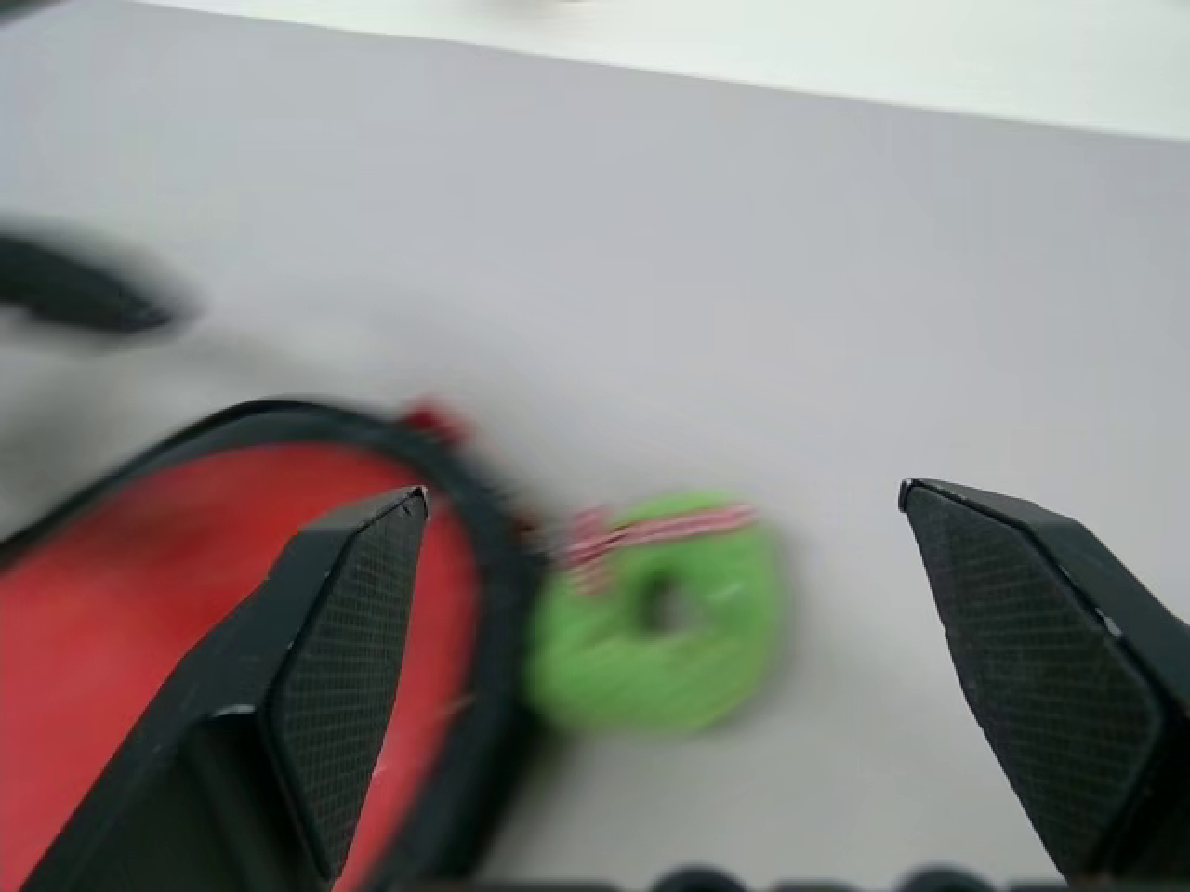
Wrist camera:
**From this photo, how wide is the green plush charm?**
65 mm

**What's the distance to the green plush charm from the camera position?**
185 mm

